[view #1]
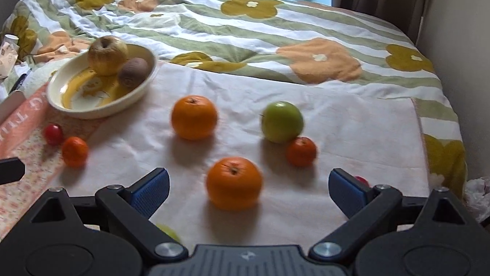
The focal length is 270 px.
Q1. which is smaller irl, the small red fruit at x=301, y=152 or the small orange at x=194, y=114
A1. small red fruit

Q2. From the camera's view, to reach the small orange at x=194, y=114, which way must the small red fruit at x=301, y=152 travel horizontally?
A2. left

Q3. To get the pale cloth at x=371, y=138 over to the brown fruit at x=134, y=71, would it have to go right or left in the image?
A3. left

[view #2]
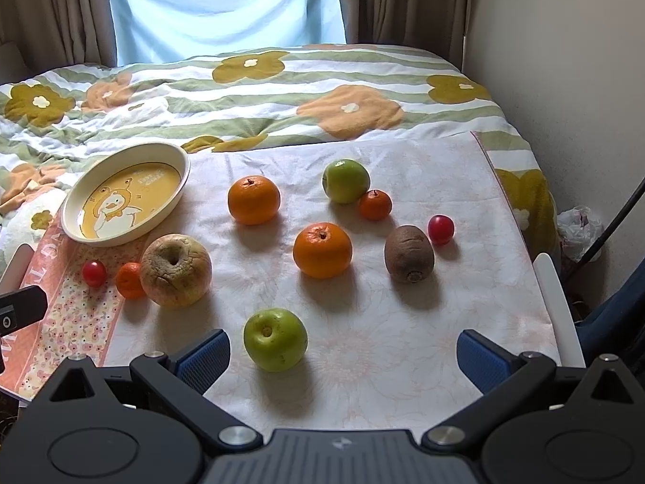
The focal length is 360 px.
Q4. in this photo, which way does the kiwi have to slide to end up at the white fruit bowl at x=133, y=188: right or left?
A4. left

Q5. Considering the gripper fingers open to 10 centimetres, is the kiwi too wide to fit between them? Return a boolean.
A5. false

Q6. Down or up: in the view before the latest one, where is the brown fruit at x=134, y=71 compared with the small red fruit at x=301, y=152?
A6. up

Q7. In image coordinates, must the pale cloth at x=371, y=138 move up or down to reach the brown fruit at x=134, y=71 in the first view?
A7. up

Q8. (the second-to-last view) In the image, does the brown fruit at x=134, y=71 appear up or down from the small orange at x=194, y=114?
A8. up

